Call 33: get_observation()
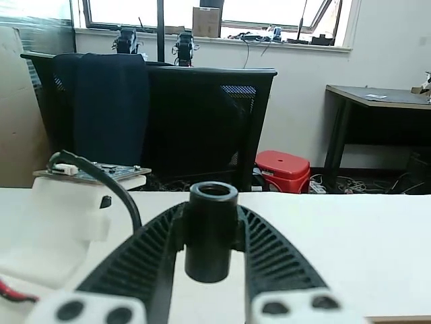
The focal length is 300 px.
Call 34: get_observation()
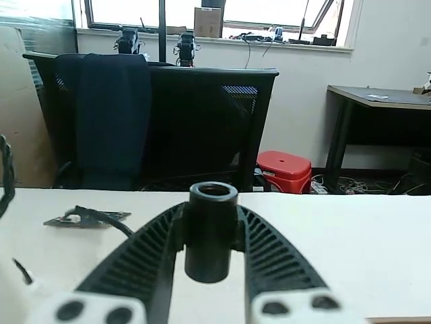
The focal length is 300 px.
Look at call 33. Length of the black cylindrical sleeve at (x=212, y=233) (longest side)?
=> 4.5 cm
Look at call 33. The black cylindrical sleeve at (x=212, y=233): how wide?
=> 2.2 cm
